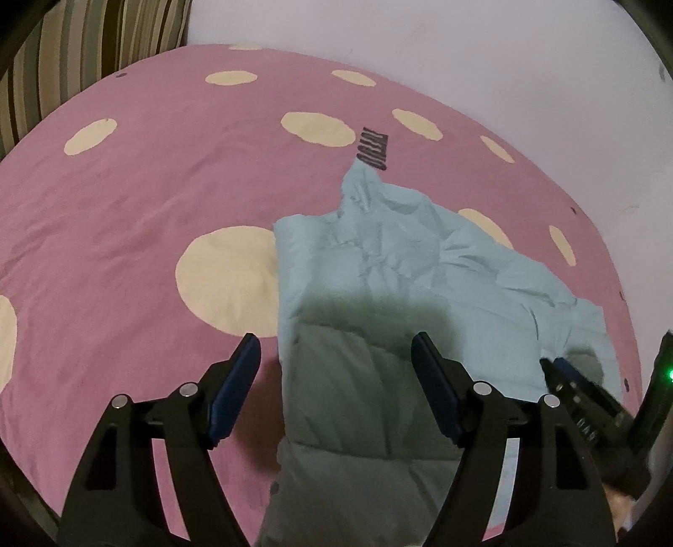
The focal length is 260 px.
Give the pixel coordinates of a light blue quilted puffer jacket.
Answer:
(379, 337)

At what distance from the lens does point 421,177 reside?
0.331m

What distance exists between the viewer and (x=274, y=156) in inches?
10.67

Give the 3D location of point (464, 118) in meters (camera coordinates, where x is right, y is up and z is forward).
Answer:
(0.365, 0.440, 0.577)

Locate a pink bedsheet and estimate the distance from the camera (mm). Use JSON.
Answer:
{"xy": [139, 202], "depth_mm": 193}

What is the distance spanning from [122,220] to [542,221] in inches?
26.61

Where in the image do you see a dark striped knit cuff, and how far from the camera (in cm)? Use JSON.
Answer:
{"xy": [372, 148], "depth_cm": 33.6}

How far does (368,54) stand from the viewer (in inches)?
21.61

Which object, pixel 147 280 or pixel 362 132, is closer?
pixel 147 280

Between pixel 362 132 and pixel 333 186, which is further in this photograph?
pixel 362 132

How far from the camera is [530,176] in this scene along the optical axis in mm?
526

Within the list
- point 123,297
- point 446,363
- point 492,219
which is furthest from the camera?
point 492,219

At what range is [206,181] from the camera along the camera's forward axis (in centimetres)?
22.6

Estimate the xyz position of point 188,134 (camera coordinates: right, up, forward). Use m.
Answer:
(-0.188, 0.179, 0.261)

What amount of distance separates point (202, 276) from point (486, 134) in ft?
2.476

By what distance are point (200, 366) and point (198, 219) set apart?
0.409 ft

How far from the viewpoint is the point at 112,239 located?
16.8 centimetres

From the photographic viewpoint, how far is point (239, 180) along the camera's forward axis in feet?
0.781

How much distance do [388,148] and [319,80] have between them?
0.277 m

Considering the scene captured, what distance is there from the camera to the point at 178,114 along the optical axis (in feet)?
0.928
